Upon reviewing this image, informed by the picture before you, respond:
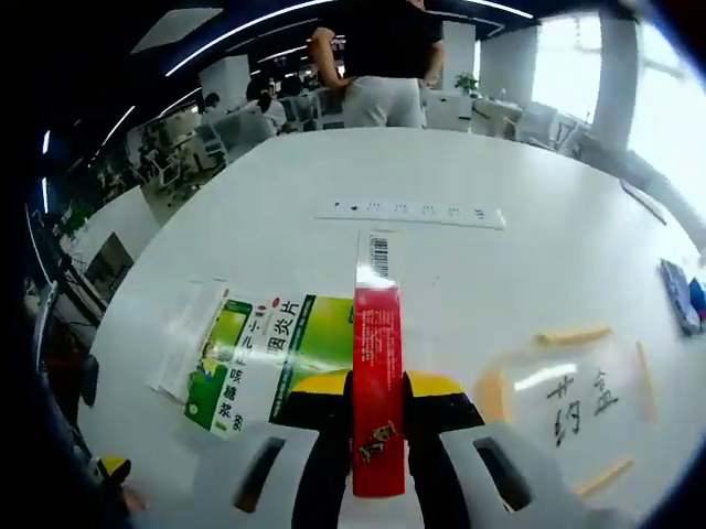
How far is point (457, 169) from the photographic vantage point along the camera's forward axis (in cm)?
46.9

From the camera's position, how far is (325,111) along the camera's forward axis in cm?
183.6

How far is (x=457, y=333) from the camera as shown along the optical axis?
211mm

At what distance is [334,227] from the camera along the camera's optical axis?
329 millimetres

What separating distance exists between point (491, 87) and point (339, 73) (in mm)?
3612

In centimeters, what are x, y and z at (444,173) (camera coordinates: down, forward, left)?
(-20.0, 45.0, -13.9)

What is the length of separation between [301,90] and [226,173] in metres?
1.901

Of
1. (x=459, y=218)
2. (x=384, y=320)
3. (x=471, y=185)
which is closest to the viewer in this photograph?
(x=384, y=320)

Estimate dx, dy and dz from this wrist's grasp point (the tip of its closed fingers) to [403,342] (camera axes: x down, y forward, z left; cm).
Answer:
(1.3, 8.1, -1.2)

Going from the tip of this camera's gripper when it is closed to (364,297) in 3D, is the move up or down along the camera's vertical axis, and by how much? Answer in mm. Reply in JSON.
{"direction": "up", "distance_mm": 40}

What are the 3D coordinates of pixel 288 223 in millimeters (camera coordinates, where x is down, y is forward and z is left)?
(-71, 345, 141)

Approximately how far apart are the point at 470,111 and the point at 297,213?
3.138 m

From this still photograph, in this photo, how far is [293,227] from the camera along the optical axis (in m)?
0.336

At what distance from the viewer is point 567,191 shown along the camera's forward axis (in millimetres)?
432

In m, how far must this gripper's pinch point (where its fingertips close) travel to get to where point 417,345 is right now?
0.084

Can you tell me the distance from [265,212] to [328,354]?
1.085ft

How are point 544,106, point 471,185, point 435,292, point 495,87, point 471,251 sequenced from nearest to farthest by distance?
point 435,292 < point 471,251 < point 471,185 < point 544,106 < point 495,87

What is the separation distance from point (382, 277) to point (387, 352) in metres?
0.044

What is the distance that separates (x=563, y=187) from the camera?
0.444 m

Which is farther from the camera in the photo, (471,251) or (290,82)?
(290,82)

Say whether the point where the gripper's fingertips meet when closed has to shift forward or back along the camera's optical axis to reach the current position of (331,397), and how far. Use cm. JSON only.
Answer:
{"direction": "back", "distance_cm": 4.7}

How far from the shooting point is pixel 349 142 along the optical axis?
621 mm

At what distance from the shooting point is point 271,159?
0.583 metres

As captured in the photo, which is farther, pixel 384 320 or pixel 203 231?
pixel 203 231

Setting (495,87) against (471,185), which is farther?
(495,87)

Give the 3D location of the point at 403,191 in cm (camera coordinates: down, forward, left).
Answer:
(-13.6, 39.5, -4.5)
